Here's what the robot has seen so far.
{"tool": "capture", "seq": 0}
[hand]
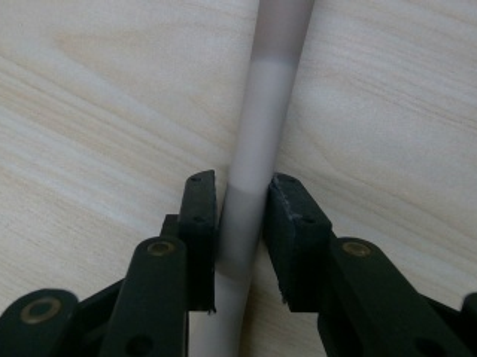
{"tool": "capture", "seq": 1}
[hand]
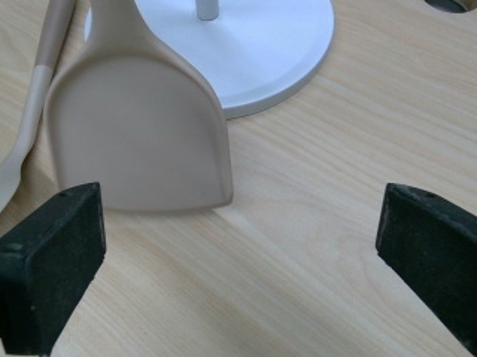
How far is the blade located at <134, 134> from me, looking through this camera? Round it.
~0.17 m
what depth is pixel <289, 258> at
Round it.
~0.19 m
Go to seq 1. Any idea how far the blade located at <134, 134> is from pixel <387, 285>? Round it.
~0.16 m
